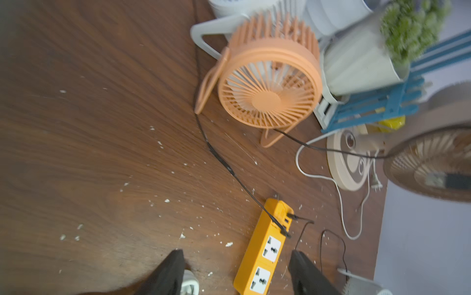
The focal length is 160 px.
Seen from the wrist camera, the small orange desk fan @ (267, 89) is offset from the fingertips by 4 cm to the right.
Aligning the claw with the orange-yellow power strip in the tool frame takes 5 cm to the right and 17 cm down.
Seen from the wrist camera, the small orange desk fan sits off the gripper axis vertically, at 7 cm up.
